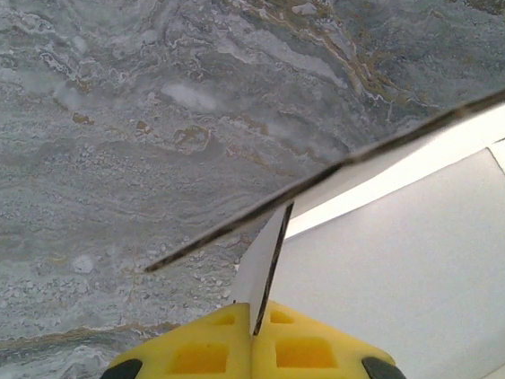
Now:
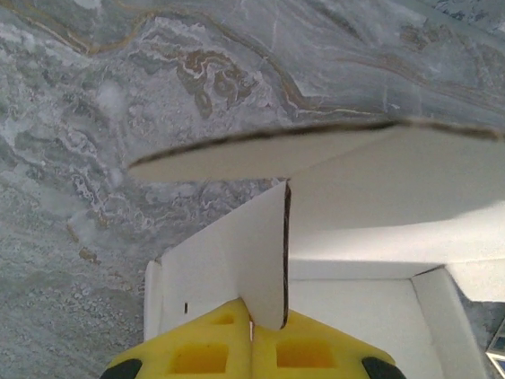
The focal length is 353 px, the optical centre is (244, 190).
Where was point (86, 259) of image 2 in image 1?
[80, 122]
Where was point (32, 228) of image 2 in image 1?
[25, 109]
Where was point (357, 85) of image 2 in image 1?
out of view
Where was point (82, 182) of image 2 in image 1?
[51, 58]
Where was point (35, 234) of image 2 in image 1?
[30, 114]
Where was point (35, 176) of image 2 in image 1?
[9, 65]
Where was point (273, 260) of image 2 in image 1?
moved
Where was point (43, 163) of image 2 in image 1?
[11, 52]
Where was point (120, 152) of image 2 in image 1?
[75, 20]
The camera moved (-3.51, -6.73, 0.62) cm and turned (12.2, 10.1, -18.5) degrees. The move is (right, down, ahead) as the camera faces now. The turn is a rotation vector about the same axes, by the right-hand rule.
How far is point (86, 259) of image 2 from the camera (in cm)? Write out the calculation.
In image 1: (80, 122)
Lens distortion: small
Corrected for the turn = (80, 122) rotated by (-12.2, -10.1, 18.5) degrees = (26, 132)
Parallax in y = 132 - 259 = -127 px
Pixels from centre = 132 - 190 = -58 px
Depth = (focal length * move down - pixels from centre * move ahead) / parallax = (353 * (-6.73) - (-58) * 0.62) / (-127) = (-2375.69 - (-35.96)) / (-127) = -2339.73 / (-127) = 18.4 cm
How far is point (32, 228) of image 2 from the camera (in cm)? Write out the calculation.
In image 1: (25, 109)
Lens distortion: small
Corrected for the turn = (25, 109) rotated by (-12.2, -10.1, 18.5) degrees = (-28, 99)
Parallax in y = 99 - 228 = -129 px
Pixels from centre = 99 - 190 = -91 px
Depth = (focal length * move down - pixels from centre * move ahead) / parallax = (353 * (-6.73) - (-91) * 0.62) / (-129) = (-2375.69 - (-56.42)) / (-129) = -2319.27 / (-129) = 18.0 cm
